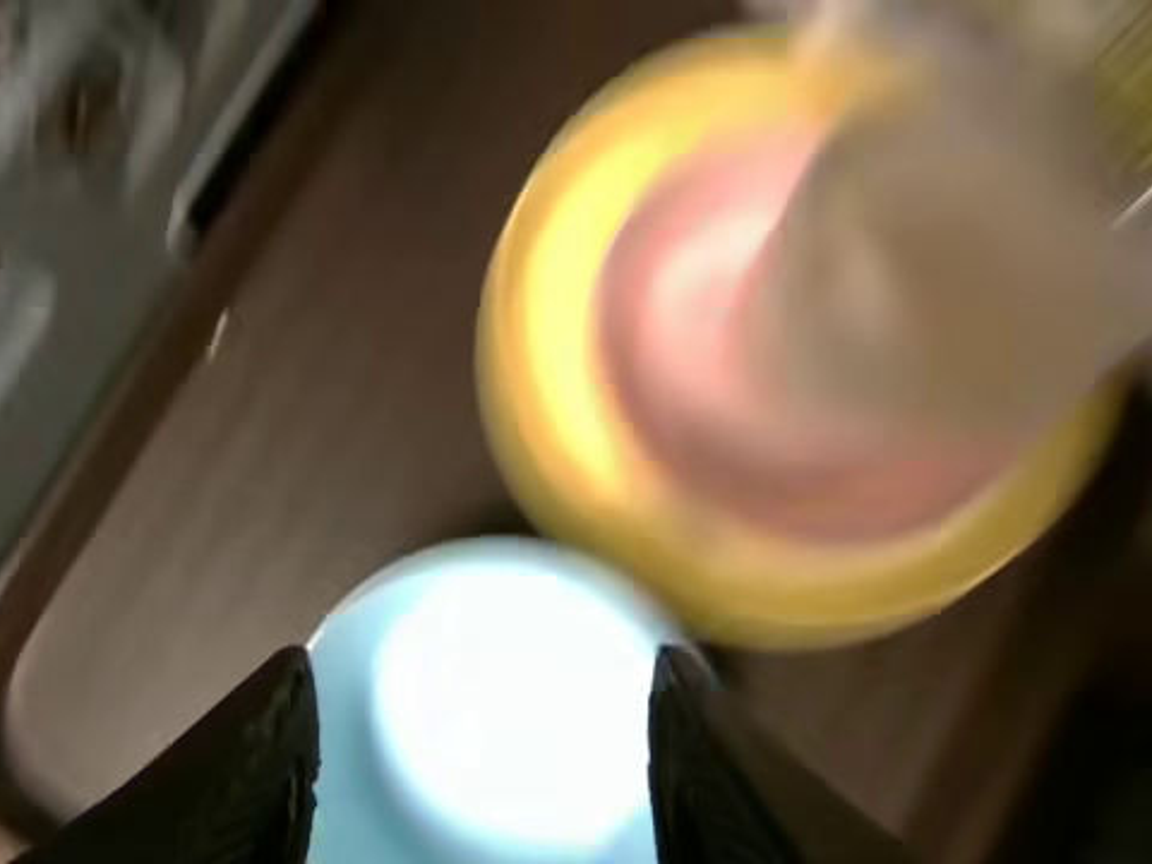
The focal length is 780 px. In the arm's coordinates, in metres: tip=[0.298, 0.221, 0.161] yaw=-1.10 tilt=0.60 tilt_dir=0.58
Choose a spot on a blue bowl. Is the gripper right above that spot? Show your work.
Blue bowl: at (493, 694)
Spot straight below the gripper: (510, 622)
Gap right in the picture ≈ -0.006 m
Gap up in the picture ≈ -0.022 m
Picture right, in the arm's axes = (cos(yaw), sin(yaw)) = (cos(-1.10), sin(-1.10)) = (0.454, -0.891)
Picture up, in the arm's axes = (-sin(yaw), cos(yaw)) = (0.891, 0.454)
Move = gap right × picture right + gap up × picture up = -0.006 × (0.454, -0.891) + (-0.022) × (0.891, 0.454) = (-0.022, -0.005) m
New position = tip + move = (0.298, 0.221) + (-0.022, -0.005) = (0.276, 0.216) m
Length of the move = √((-0.022)² + (-0.005)²) = 0.023 m
Lined up (within 0.02 m)? 0.023 ≥ 0.02, so no
